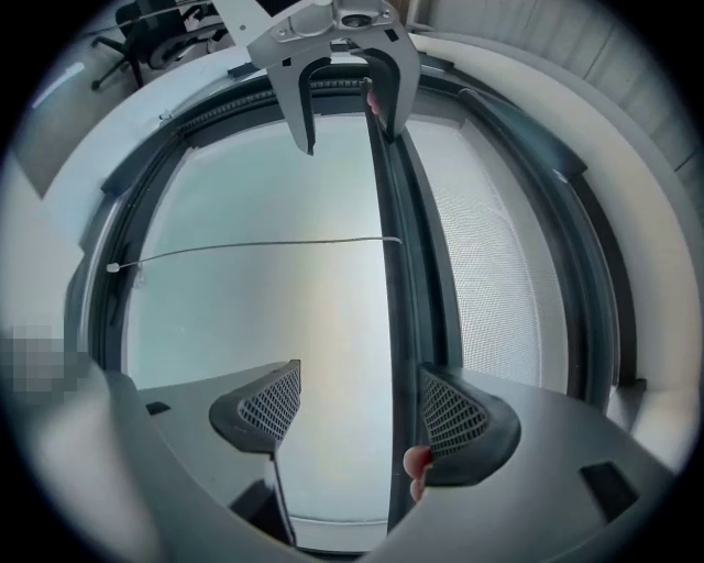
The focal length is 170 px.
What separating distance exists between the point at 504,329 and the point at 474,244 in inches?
4.95

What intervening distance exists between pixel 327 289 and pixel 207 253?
0.647ft

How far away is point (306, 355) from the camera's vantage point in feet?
0.551

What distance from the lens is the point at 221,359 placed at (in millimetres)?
163

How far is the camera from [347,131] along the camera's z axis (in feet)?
0.889

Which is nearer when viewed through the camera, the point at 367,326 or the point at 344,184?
the point at 367,326

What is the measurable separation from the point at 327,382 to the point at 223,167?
0.430m

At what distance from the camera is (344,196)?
22.3 centimetres

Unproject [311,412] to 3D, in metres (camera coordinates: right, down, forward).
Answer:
(-0.048, 0.143, 0.151)

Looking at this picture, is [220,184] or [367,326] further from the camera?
[220,184]

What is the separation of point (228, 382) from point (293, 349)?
111mm

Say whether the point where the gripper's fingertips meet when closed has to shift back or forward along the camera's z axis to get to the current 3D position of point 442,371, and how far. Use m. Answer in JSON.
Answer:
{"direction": "back", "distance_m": 0.022}

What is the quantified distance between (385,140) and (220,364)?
32.1 cm

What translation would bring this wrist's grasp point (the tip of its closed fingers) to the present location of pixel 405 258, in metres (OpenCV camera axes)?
(0.042, -0.069, 0.007)

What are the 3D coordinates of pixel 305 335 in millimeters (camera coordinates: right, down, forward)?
(-55, 59, 174)

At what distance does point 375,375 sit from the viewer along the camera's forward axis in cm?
16.3

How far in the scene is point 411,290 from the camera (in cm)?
10.9

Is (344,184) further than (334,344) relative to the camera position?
Yes

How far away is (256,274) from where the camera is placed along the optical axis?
0.191m

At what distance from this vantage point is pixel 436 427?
0.070 m

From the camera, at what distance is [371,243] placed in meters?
0.203

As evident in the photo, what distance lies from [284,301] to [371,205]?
17.1 centimetres

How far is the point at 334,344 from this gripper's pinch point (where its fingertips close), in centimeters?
6.9

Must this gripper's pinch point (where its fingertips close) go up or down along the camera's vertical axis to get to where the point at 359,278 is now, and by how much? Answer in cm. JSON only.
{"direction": "up", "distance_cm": 5.7}

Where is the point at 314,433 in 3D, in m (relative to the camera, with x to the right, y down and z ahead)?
(-0.046, 0.169, 0.144)
